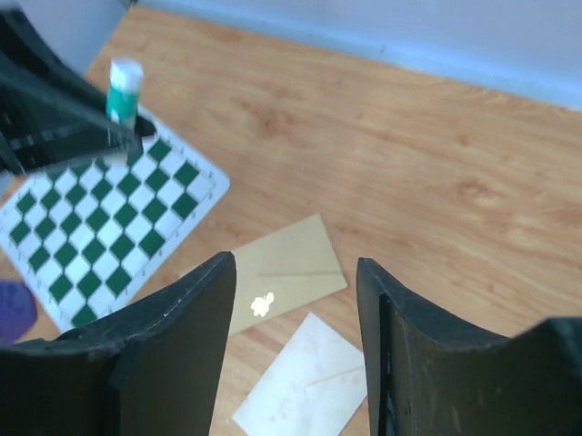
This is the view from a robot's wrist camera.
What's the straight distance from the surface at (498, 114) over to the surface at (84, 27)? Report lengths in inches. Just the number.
31.0
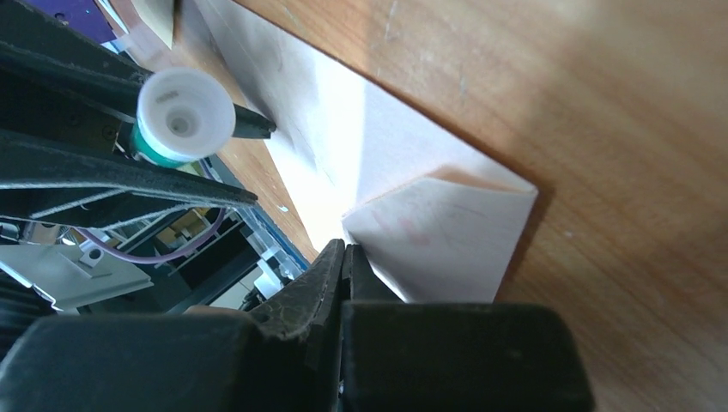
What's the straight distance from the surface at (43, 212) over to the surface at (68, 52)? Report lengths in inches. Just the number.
2.3
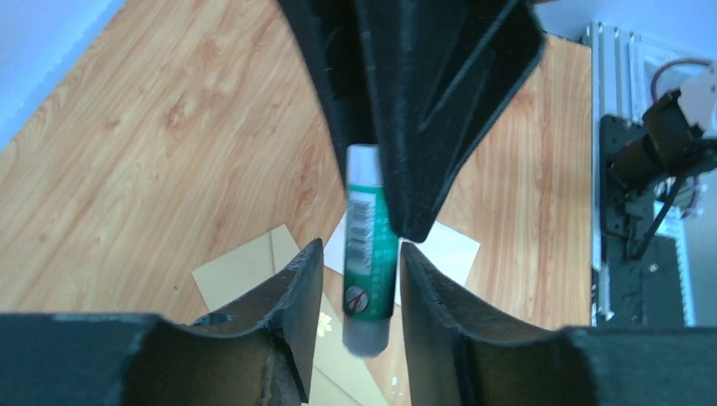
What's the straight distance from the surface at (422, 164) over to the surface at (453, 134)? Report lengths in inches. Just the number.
0.7
